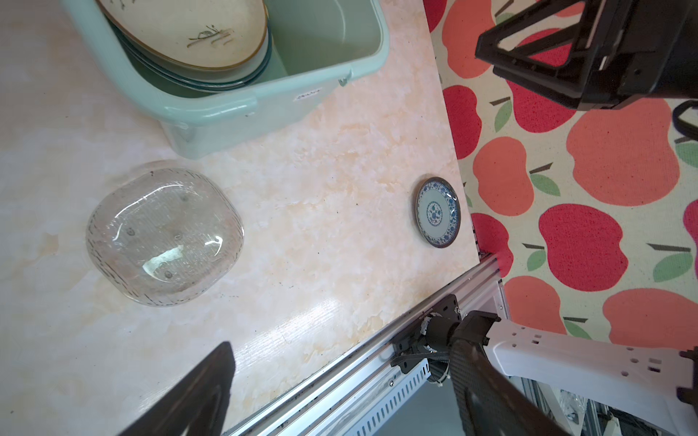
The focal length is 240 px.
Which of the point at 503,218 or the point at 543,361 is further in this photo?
the point at 503,218

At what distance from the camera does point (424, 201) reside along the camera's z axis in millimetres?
548

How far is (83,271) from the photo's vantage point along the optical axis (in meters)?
0.265

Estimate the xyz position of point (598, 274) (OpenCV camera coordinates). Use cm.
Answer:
(53.7, 12.0, 51.2)

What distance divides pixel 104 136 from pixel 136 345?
230 millimetres

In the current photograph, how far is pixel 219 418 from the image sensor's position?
0.270 feet

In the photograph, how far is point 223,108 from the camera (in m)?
0.173

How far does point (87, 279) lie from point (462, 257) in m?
0.669

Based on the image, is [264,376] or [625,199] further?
[625,199]

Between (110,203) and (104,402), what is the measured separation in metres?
0.204

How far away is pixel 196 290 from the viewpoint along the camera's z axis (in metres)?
0.315

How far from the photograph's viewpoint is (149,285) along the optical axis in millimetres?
293

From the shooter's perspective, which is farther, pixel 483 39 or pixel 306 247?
pixel 306 247

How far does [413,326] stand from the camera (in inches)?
19.37

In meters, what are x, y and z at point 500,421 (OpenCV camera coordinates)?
(0.044, 0.054, 0.068)

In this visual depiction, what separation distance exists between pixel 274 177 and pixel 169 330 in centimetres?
23.1

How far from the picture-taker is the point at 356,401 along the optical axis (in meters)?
0.420
